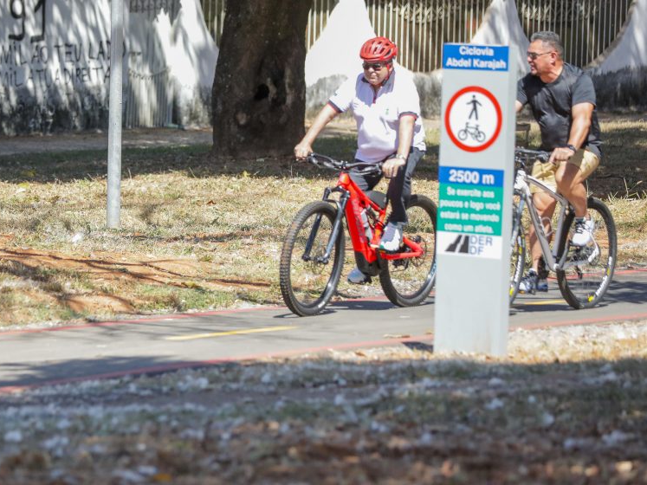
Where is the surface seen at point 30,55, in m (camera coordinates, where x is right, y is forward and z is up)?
(-5.27, 48.90, 3.36)

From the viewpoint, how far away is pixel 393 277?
1965 centimetres

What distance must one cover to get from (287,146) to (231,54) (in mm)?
1545

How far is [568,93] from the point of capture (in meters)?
17.6

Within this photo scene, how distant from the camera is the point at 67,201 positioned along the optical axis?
29.4m

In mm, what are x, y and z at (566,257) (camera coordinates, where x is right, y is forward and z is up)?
(1663, 18539, -104)

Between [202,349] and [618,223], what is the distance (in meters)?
13.5

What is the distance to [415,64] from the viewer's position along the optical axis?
5696cm

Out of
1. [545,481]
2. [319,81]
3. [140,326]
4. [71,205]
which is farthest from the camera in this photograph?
[319,81]

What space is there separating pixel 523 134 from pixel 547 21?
1379 centimetres

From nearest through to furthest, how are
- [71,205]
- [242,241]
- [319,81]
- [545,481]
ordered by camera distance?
[545,481], [242,241], [71,205], [319,81]

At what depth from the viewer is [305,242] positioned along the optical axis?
17.6 m

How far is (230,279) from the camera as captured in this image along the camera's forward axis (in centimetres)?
2072

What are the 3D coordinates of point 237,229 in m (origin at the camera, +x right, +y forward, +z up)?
(-0.81, 25.66, 0.12)

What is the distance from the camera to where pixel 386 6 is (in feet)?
182

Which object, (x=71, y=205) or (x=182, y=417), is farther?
(x=71, y=205)

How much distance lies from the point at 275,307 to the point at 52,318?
1.97m

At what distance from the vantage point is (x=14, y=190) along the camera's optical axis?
31.1 metres

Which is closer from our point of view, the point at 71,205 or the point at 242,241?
the point at 242,241

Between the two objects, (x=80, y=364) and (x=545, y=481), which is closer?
(x=545, y=481)

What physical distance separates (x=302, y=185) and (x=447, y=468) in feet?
75.2

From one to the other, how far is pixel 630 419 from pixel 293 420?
4.50 feet

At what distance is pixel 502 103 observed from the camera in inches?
551
